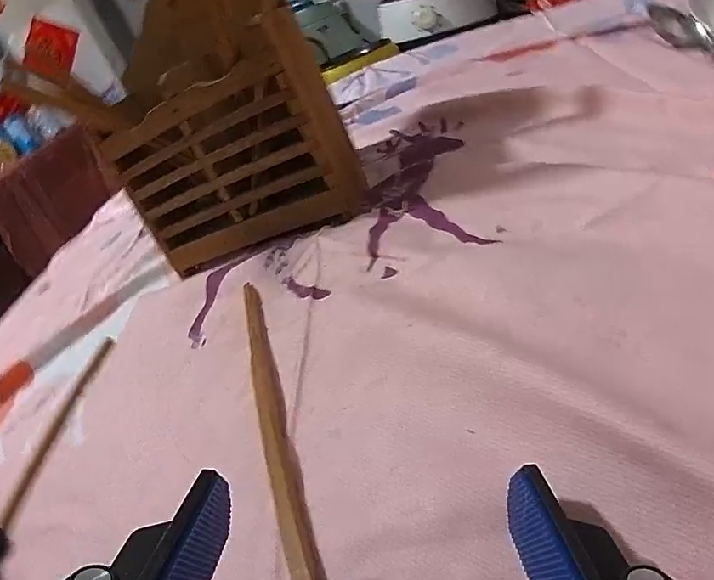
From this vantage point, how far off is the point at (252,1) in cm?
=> It's 30.5 centimeters away.
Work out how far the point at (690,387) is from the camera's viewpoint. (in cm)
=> I'd say 12.2 centimeters.
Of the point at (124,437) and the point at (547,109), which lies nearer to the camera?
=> The point at (124,437) is nearer.
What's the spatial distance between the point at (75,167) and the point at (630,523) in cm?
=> About 230.3 centimeters apart.
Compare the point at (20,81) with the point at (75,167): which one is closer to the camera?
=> The point at (20,81) is closer.
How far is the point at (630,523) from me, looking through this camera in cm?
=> Depth: 10.1 centimeters.
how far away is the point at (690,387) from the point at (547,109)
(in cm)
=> Looks like 25.5 centimeters.
